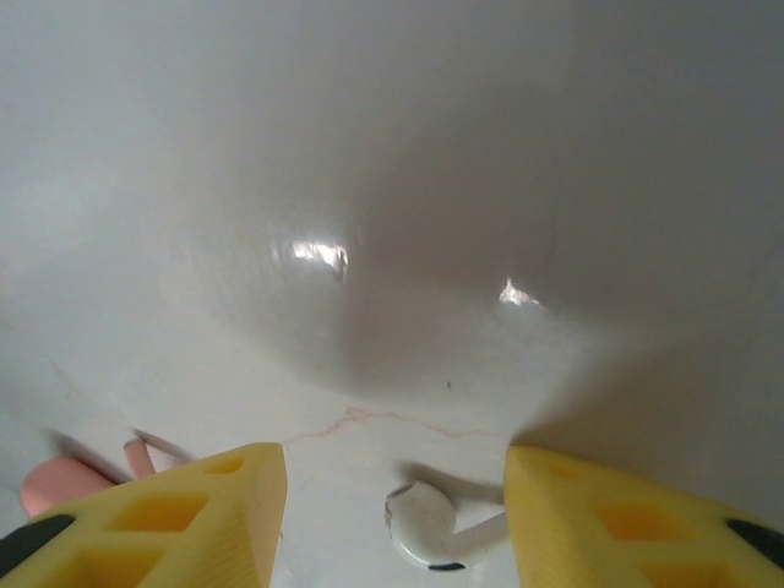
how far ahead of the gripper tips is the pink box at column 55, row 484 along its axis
0.053 metres
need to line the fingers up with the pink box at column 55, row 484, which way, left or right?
left
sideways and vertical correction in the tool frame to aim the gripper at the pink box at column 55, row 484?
0.123 metres to the left; 0.067 metres down
